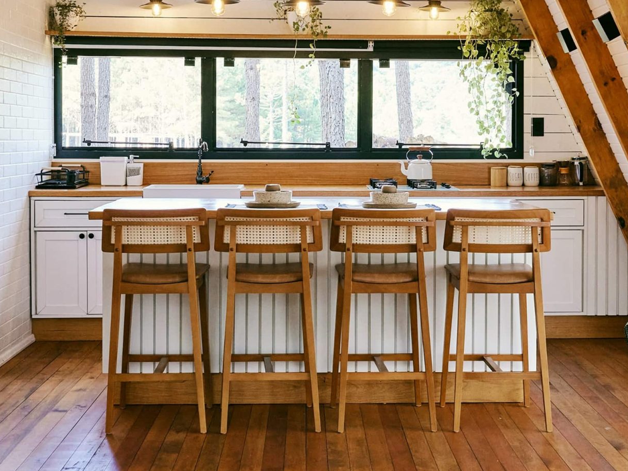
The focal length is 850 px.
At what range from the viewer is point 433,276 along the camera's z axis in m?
4.26

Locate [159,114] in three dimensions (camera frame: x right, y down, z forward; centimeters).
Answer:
(-116, -91, 648)

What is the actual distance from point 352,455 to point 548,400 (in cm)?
99

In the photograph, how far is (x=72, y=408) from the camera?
424 cm

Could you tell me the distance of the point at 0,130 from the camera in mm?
5182

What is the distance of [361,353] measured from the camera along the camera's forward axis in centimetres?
428

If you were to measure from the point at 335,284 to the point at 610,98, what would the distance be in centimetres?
182

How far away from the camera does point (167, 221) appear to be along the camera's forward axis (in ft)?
12.2

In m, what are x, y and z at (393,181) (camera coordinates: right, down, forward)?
(0.54, -0.37, 5.78)

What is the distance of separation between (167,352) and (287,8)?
299cm

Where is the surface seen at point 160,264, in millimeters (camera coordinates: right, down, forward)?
(-734, 141, 4110)

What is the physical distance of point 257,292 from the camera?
379cm

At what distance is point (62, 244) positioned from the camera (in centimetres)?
570

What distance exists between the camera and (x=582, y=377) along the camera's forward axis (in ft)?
15.9

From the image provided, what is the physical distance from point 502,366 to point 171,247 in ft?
6.03

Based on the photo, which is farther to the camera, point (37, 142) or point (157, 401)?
point (37, 142)

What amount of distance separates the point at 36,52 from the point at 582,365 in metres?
4.17

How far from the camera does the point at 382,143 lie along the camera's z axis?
6523mm

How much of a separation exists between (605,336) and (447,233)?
8.31 ft

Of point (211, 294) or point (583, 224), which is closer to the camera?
point (211, 294)

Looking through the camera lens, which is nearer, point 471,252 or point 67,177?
point 471,252
